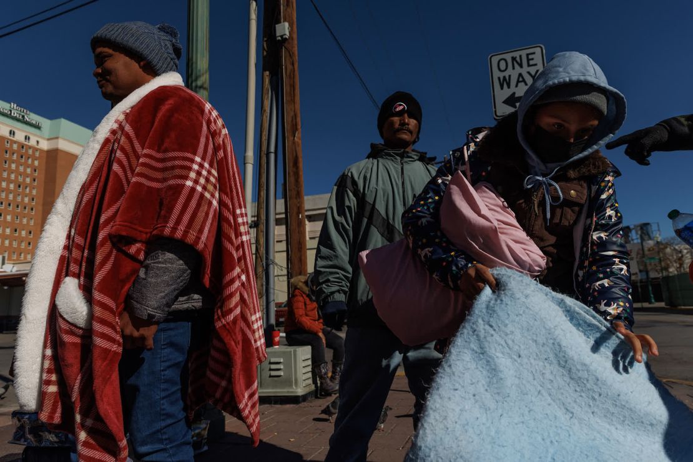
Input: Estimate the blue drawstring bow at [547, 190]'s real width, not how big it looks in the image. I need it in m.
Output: 0.08 m
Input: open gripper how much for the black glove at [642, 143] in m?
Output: 0.11 m
